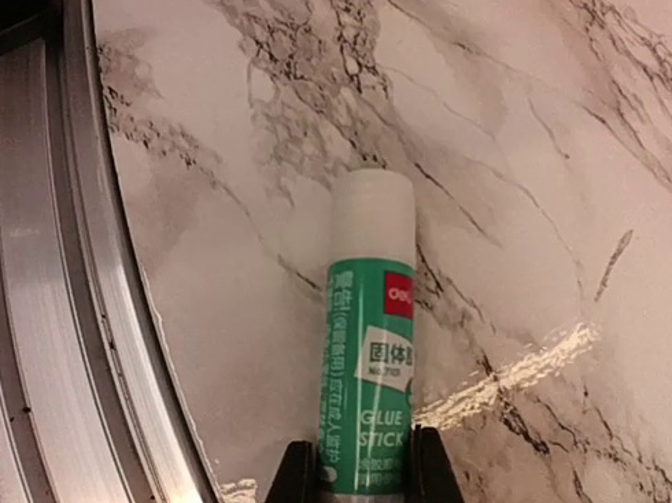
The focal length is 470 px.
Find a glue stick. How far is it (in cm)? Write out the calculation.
Location: (369, 293)
Endpoints: (323, 359), (412, 363)
Apparent size = √((412 - 323)² + (363 - 359)²) = 89 px
Actual size ≈ 1.8 cm
Depth = focal length · actual size / apparent size = 470 · 1.8 / 89 = 9.5 cm
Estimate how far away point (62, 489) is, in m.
0.090
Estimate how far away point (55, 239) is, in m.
0.115
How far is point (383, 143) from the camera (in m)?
0.131
